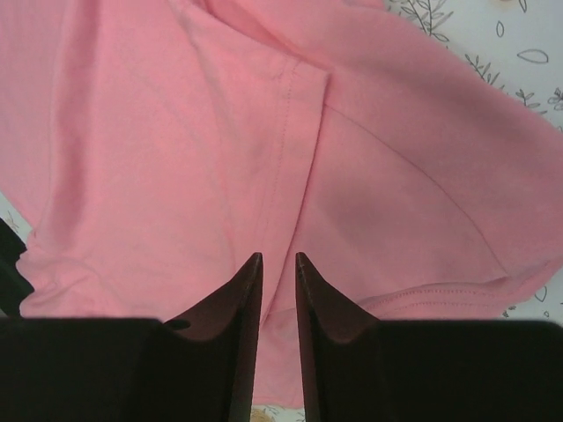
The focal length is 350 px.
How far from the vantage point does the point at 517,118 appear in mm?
151

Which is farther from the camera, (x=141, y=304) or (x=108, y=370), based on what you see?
(x=141, y=304)

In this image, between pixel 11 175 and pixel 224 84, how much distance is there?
24.4cm

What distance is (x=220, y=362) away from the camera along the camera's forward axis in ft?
0.16

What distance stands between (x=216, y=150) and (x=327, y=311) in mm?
158

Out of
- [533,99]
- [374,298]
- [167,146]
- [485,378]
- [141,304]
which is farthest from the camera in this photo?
[141,304]

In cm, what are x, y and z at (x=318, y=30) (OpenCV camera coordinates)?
(1.8, -8.7, 16.8)

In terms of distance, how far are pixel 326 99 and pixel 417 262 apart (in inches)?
3.94

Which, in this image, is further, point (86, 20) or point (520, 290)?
point (86, 20)

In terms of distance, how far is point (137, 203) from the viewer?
259mm

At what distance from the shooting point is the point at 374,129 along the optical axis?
0.18 meters

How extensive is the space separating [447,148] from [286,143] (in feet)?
0.27

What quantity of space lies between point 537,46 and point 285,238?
0.506 feet

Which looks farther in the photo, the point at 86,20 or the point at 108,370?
the point at 86,20

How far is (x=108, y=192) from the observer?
0.27 metres

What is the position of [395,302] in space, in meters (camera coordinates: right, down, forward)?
(0.066, 0.054, 0.201)

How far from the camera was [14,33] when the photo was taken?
0.25 meters

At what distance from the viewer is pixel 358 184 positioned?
0.619ft

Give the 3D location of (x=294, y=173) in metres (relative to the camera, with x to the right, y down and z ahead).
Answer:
(0.008, -0.021, 0.201)

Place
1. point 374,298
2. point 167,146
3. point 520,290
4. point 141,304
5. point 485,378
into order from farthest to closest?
point 141,304 > point 167,146 > point 374,298 > point 520,290 > point 485,378

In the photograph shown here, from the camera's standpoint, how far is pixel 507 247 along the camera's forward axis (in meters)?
0.17

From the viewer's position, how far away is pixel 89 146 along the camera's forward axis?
26.0cm

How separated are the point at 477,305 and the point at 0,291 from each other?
46.4cm
